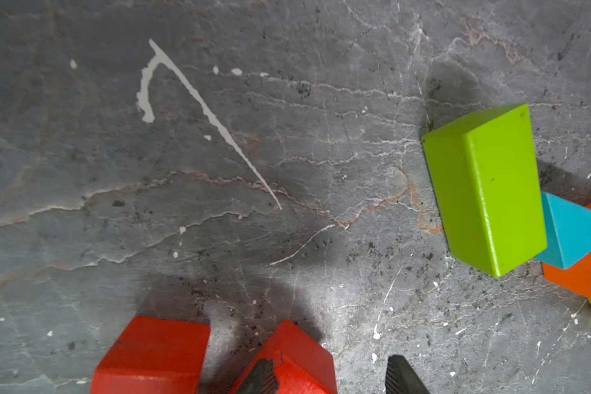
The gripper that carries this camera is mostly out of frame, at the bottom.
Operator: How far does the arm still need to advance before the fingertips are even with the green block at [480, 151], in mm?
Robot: 38 millimetres
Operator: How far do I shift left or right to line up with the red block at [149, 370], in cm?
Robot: 6 centimetres left
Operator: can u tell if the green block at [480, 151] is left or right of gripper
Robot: Right
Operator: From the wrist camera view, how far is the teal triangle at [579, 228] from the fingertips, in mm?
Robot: 126 millimetres
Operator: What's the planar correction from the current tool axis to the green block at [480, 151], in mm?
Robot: 55 millimetres right and 65 millimetres up
